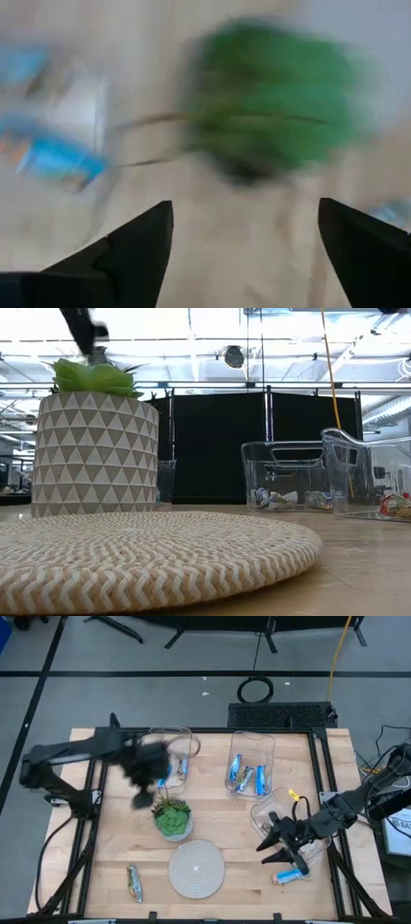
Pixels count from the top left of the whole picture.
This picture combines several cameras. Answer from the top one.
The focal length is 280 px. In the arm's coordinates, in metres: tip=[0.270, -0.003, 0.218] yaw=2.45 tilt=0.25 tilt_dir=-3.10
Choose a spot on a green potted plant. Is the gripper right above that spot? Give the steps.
Green potted plant: pixel (276, 110)
Spot straight below the gripper: (191, 140)
Gap right in the image: about 0.103 m
Gap up in the image: about 0.034 m
Image right, in the arm's axes = (cos(yaw), sin(yaw)) = (cos(2.45), sin(2.45)) = (-0.770, 0.638)
Image up, in the arm's axes = (-sin(yaw), cos(yaw)) = (-0.638, -0.770)
Move = gap right * image right + gap up * image up = 0.103 * (-0.770, 0.638) + 0.034 * (-0.638, -0.770) = (-0.101, 0.040) m
Goal = tip + move = (0.270, -0.003) + (-0.101, 0.040) = (0.169, 0.037) m
Length of the move = sqrt((-0.101)^2 + 0.040^2) = 0.109 m
Lined up (within 0.02 m)? 0.109 >= 0.02, so no
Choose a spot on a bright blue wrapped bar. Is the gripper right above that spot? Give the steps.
Bright blue wrapped bar: pixel (51, 156)
Spot straight below the gripper: (191, 140)
Gap right in the image: about -0.156 m
Gap up in the image: about -0.015 m
Image right, in the arm's axes = (cos(yaw), sin(yaw)) = (cos(2.45), sin(2.45)) = (-0.770, 0.638)
Image up, in the arm's axes = (-sin(yaw), cos(yaw)) = (-0.638, -0.770)
Move = gap right * image right + gap up * image up = -0.156 * (-0.770, 0.638) + (-0.015) * (-0.638, -0.770) = (0.130, -0.088) m
Goal = tip + move = (0.270, -0.003) + (0.130, -0.088) = (0.400, -0.091) m
Length of the move = sqrt(0.130^2 + (-0.088)^2) = 0.157 m
Lined up (within 0.02 m)? 0.157 >= 0.02, so no
